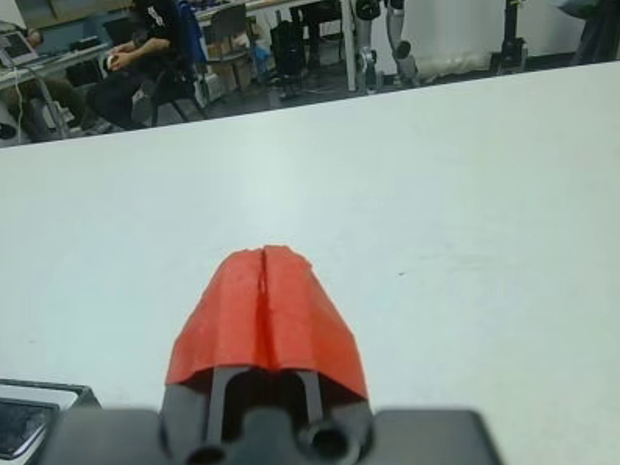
estimated 3D distance, the spot at (605, 305) to the spot at (544, 276)	3.3 centimetres
viewer distance to the spot at (605, 305)	22.1 centimetres
distance from camera to the spot at (430, 134)	48.2 centimetres
dist the spot at (427, 141) to the spot at (77, 113)	288.7 centimetres
depth to the spot at (427, 141)	47.0 centimetres
viewer distance to the spot at (530, 337)	20.7 centimetres
depth order the spot at (260, 39) vs the spot at (544, 276) - farther	The spot at (260, 39)
camera-to-spot at (77, 113) distance	283.6 centimetres
